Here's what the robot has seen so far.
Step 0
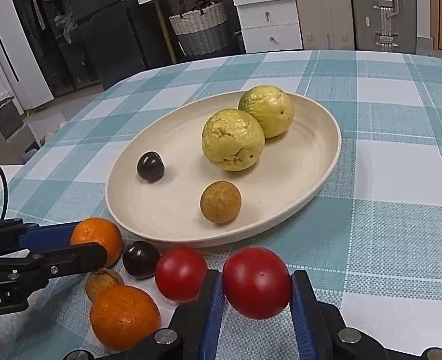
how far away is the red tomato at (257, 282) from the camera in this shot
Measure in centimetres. 10.9 centimeters
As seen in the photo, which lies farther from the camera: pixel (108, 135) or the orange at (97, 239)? pixel (108, 135)
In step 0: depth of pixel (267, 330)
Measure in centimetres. 14.1 centimeters
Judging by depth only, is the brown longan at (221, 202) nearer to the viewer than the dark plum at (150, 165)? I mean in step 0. yep
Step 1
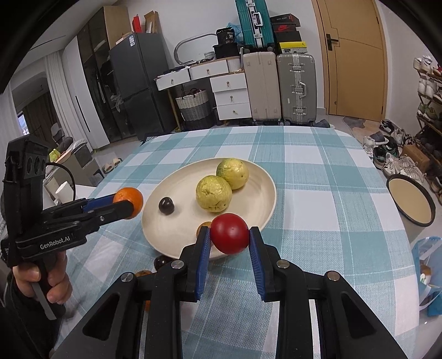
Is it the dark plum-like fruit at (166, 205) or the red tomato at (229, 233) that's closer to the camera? the red tomato
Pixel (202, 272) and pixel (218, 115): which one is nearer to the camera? pixel (202, 272)
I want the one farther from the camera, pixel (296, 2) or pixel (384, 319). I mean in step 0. pixel (296, 2)
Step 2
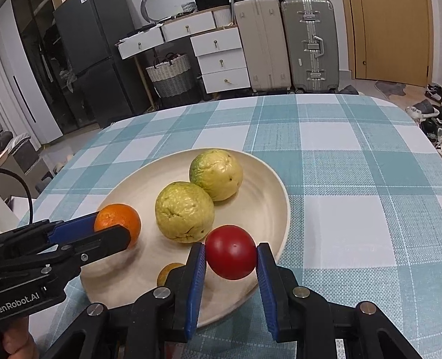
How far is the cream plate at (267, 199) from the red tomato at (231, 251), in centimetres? 9.4 centimeters
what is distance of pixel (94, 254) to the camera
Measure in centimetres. 12.4 centimeters
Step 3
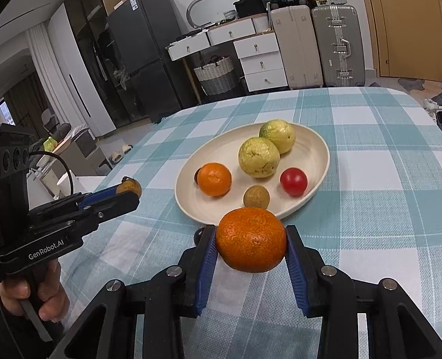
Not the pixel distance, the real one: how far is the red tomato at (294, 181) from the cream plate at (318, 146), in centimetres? 7.5 centimeters
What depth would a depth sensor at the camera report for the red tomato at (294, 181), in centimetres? 20.0 centimeters
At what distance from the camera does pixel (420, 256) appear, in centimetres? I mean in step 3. 10.7 centimeters
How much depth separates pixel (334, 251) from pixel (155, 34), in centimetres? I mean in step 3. 141.3 centimeters
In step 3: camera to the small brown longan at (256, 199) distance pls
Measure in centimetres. 20.2 centimeters
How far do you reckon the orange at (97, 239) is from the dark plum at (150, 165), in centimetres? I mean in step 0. 8.5 centimeters
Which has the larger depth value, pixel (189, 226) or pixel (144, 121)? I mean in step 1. pixel (144, 121)
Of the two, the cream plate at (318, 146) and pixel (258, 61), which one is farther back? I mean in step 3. pixel (258, 61)
